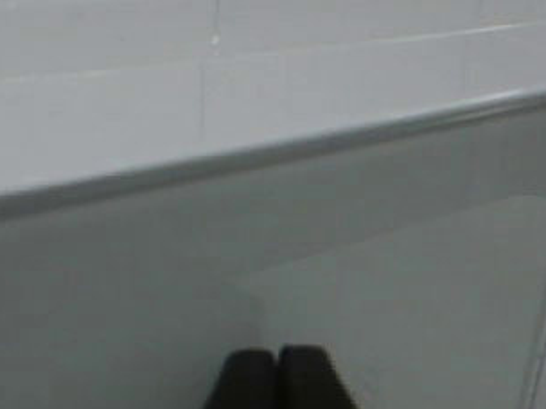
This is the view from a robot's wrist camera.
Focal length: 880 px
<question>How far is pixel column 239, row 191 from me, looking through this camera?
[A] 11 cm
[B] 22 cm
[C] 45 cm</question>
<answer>A</answer>
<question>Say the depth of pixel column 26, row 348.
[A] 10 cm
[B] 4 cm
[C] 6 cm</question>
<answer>A</answer>
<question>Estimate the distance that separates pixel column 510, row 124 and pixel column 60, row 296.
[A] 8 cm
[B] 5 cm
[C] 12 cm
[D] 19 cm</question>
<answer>A</answer>
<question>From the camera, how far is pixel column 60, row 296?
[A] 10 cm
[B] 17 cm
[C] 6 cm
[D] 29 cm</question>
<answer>A</answer>
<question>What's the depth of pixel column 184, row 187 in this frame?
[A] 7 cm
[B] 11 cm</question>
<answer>B</answer>
